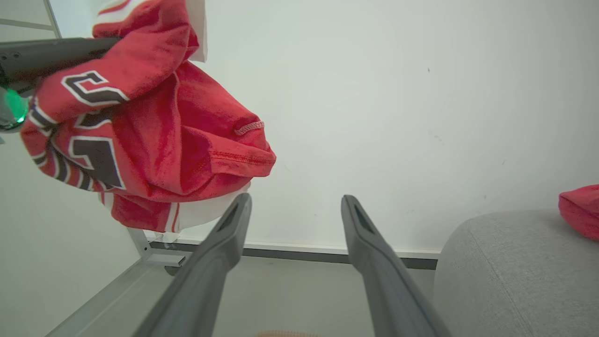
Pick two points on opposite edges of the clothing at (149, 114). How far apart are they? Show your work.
Physical span ≈ 13.0 cm
Edges: (54, 177), (209, 76)
Span in pixels = √((209 − 54)² + (177 − 76)²) = 185 px
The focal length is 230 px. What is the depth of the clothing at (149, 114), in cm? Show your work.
Distance from the camera = focal length × physical span ÷ span in pixels = 230 × 13.0 ÷ 185 = 16.2 cm
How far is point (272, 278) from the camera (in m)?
0.82
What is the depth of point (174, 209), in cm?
19.0
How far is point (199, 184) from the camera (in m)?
0.17
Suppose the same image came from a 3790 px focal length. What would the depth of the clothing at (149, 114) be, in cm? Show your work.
Distance from the camera = focal length × physical span ÷ span in pixels = 3790 × 13.0 ÷ 185 = 266.3 cm
